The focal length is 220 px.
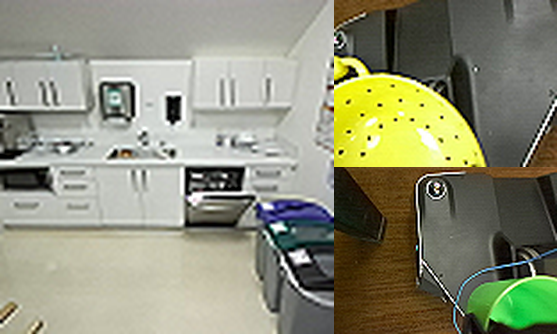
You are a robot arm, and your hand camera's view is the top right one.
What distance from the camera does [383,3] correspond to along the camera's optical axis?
0.88m

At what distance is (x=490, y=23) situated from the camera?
1.484ft

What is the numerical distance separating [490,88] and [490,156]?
5.10 inches

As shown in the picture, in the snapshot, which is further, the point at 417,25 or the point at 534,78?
the point at 417,25

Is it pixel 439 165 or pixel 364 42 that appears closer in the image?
pixel 439 165

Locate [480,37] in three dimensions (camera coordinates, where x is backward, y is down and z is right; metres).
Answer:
(-0.457, -0.097, 0.074)

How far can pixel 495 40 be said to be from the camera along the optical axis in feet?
1.46

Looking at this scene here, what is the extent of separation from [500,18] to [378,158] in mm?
384

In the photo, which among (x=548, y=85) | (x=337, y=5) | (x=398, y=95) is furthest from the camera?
(x=337, y=5)

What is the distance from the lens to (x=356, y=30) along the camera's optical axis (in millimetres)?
649

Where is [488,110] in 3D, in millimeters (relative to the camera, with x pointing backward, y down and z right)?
(-431, 52, 83)

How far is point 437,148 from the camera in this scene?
145 mm

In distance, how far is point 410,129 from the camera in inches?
5.80

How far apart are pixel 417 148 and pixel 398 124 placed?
21 mm

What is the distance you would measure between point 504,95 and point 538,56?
0.311 ft

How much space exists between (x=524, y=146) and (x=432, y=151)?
0.30m

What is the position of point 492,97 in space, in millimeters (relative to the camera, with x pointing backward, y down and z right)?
(-431, 29, 93)

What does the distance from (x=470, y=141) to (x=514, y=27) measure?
1.159 ft

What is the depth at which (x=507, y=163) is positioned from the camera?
15.85 inches

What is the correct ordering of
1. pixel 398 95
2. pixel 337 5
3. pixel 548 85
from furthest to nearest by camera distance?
pixel 337 5 > pixel 548 85 > pixel 398 95

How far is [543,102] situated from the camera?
388 mm

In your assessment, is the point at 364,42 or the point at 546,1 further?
the point at 364,42

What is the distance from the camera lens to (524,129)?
397 mm
